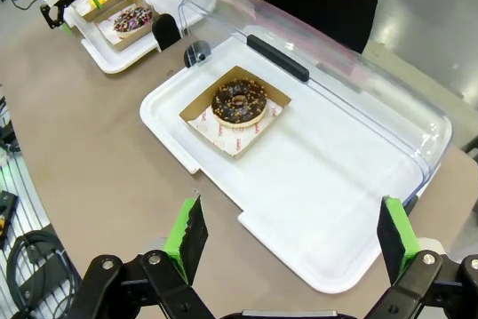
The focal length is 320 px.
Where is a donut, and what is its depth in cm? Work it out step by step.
Position in the image: (240, 99)
Opposite edges: (211, 103), (266, 103)
Size in the image = 266 − 211 = 55 px
Real size ≈ 9.2 cm
Depth = focal length × real size ÷ size in the image = 320 × 9.2 ÷ 55 = 53.5 cm
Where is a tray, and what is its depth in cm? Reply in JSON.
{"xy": [308, 202], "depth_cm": 46.0}
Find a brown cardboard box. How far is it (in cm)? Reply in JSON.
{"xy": [196, 108], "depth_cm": 53.5}
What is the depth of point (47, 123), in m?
0.542
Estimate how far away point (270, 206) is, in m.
0.456
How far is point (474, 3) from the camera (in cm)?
230.8
